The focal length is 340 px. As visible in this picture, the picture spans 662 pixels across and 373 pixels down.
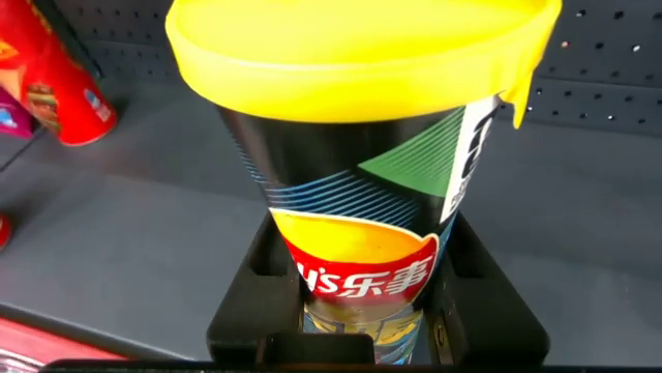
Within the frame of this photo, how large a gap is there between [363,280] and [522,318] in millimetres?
34

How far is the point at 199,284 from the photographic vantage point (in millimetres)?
257

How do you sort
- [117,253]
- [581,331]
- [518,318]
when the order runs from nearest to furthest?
1. [518,318]
2. [581,331]
3. [117,253]

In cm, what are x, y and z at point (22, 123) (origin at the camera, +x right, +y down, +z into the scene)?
(-33.9, -6.9, 37.3)

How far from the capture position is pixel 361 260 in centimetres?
6.7

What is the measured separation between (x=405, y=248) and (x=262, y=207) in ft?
0.807

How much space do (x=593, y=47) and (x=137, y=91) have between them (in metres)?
0.481

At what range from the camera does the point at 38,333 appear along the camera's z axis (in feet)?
0.787

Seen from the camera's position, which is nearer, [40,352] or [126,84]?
[40,352]

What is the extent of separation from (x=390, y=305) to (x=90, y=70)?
1.733 ft

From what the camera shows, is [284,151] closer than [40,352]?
Yes

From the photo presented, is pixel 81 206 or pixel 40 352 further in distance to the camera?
pixel 81 206

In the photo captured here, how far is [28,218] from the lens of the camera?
0.998 feet

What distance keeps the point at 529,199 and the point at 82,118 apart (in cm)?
43.4

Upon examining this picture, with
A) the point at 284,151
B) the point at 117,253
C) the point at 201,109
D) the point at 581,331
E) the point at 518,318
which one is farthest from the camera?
the point at 201,109

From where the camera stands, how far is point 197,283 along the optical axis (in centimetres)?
25.7

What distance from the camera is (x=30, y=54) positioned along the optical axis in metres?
0.284

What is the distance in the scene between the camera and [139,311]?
245 mm

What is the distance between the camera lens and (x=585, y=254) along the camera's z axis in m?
0.258

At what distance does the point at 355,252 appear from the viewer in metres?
0.066

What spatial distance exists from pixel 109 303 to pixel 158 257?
4.5 centimetres

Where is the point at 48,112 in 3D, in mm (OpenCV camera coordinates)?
(-269, -71, 323)

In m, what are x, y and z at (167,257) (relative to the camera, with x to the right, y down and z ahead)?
(-0.131, 0.057, 0.273)
